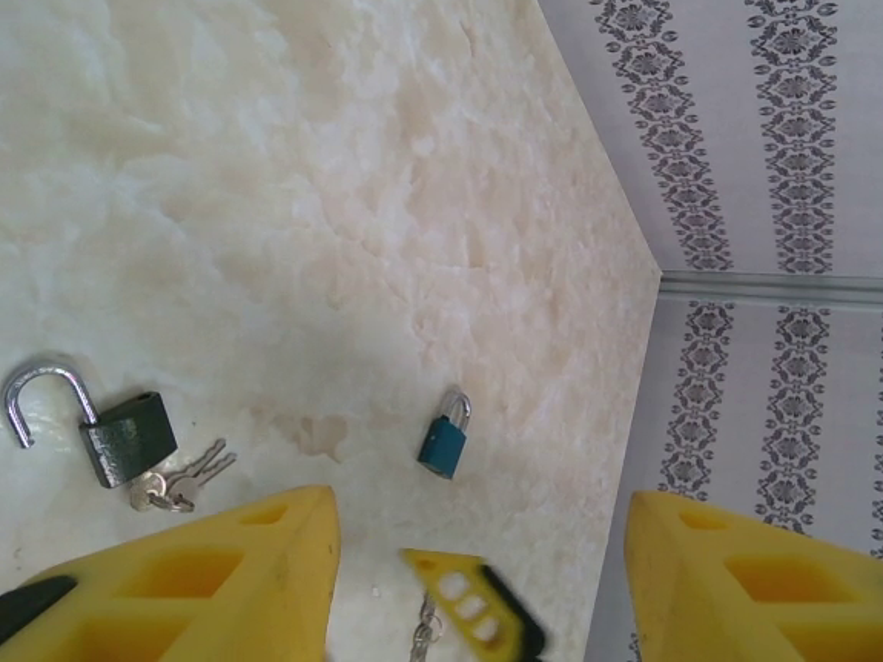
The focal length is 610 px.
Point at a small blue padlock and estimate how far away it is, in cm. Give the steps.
Position in the image: (446, 438)
Opposite edges: (433, 472), (462, 392)
Span in the image = √((462 - 433)² + (472 - 392)²) = 85 px
True span ≈ 6.6 cm
Depth = focal length · true span / span in the image = 610 · 6.6 / 85 = 47.4 cm
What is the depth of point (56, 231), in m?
0.23
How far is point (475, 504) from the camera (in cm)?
51.1
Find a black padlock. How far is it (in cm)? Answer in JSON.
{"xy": [128, 438], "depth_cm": 24.7}
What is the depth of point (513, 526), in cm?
57.4
